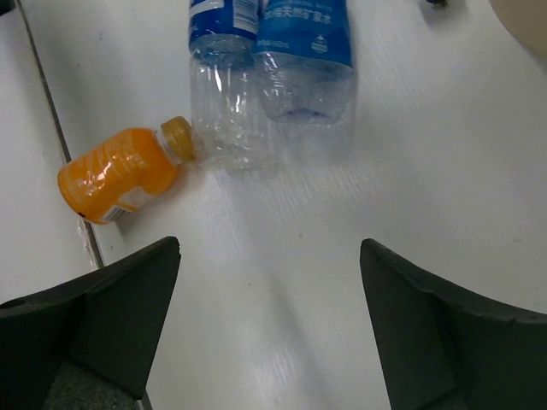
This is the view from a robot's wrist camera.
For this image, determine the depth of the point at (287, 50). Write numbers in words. Ten inches
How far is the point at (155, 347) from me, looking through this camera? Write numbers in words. Five inches
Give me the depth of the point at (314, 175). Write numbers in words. Eleven inches
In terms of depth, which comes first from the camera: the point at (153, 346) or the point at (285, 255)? The point at (153, 346)
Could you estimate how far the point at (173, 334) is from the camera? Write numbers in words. Twelve inches
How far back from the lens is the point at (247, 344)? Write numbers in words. Eleven inches
